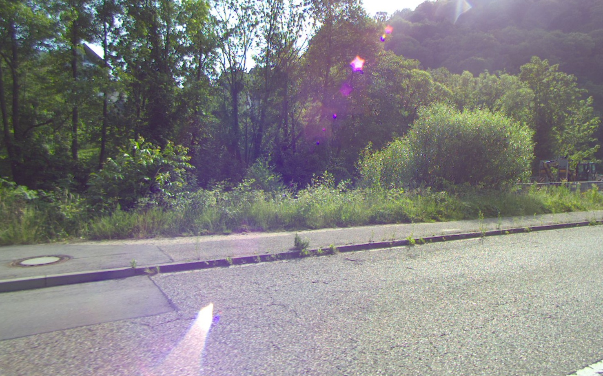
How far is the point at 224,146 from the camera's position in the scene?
21743 mm

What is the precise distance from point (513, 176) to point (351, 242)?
1155cm

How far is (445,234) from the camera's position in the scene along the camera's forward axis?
8.51 m

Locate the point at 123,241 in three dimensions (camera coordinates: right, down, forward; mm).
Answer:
(-3133, 902, 7094)

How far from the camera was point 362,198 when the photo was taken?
1159 centimetres

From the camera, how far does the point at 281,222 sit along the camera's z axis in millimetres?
8916

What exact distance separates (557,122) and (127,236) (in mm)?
52864

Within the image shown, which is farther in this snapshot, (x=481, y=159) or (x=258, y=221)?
(x=481, y=159)

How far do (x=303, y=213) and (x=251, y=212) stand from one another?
120 centimetres

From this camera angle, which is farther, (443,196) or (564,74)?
(564,74)

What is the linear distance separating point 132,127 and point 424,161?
13723 millimetres

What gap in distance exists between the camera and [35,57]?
56.2ft

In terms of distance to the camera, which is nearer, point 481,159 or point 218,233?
point 218,233

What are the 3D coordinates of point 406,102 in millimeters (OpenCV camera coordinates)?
(7693, -6052, 29152)

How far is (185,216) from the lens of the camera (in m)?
8.49

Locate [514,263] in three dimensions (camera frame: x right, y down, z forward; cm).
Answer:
(337, 114, 643)

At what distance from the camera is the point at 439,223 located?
971 centimetres

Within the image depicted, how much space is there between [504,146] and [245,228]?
11.6m

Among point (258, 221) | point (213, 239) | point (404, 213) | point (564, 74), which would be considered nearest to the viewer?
point (213, 239)

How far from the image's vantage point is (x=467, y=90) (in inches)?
1300

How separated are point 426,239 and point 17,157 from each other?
15078mm

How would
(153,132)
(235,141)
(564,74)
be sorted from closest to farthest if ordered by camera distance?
1. (153,132)
2. (235,141)
3. (564,74)

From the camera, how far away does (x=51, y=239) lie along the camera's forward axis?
7.32 meters
